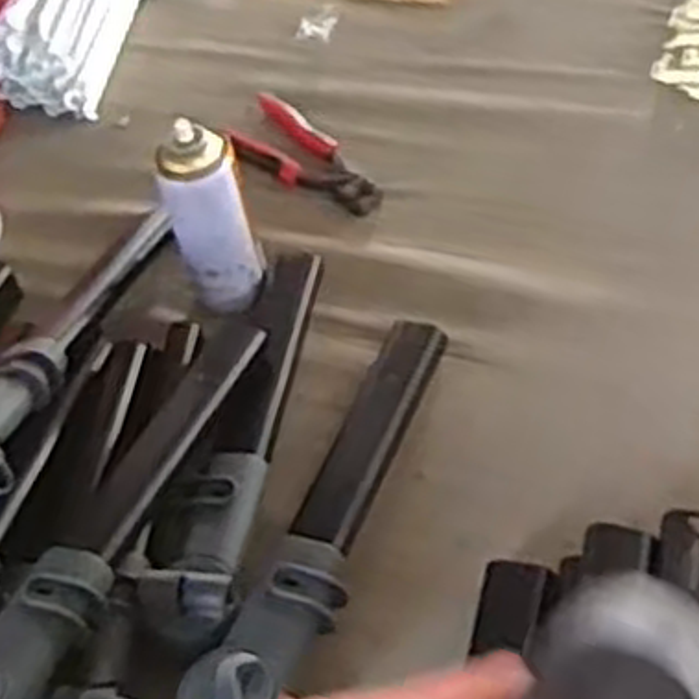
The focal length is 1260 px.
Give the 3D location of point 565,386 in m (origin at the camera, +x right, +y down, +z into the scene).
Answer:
(0.171, 0.030, 1.007)

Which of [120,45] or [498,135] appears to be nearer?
[498,135]

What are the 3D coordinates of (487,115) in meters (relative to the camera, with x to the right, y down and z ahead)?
(0.134, -0.227, 1.247)

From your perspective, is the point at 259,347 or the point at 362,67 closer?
the point at 259,347

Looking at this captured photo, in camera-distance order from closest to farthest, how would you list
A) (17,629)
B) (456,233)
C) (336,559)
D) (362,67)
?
(17,629) → (336,559) → (456,233) → (362,67)

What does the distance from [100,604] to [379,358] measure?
310 millimetres

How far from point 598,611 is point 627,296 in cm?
64.0

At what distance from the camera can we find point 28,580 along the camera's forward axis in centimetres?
82.1

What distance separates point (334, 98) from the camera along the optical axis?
128.0cm

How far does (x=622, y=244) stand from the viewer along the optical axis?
1.108 metres

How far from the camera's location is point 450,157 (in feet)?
3.983

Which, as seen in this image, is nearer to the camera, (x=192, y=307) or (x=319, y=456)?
(x=319, y=456)

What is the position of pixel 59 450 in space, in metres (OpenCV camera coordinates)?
(-0.223, 0.078, 0.961)

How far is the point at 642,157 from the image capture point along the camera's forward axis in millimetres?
1177

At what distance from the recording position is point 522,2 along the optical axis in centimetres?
135.0

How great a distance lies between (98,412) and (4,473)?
0.100 meters

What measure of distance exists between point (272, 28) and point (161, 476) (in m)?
0.636

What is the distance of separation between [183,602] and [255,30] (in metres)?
0.729

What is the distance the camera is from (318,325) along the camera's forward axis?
107.3cm

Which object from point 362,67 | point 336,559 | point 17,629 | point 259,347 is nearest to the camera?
point 17,629

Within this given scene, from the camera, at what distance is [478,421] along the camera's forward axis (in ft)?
3.249

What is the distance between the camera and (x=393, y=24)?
134.8 centimetres

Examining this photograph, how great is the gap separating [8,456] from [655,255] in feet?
1.849
